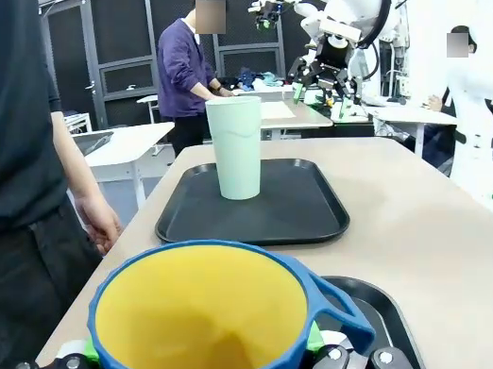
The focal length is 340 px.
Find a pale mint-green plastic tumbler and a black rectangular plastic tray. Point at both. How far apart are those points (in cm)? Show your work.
Pale mint-green plastic tumbler: pixel (235, 117), depth ≈ 48.7 cm
Black rectangular plastic tray: pixel (296, 209), depth ≈ 49.2 cm
Difference across the image ≈ 16.2 cm
Depth difference = 49.2 - 48.7 = 0.5 cm
Distance = sqrt(difference across the image^2 + depth difference^2) = sqrt(16.2^2 + 0.5^2) = 16.2 cm
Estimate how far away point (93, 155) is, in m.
1.036
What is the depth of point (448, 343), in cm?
22.2
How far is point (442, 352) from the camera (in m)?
0.216
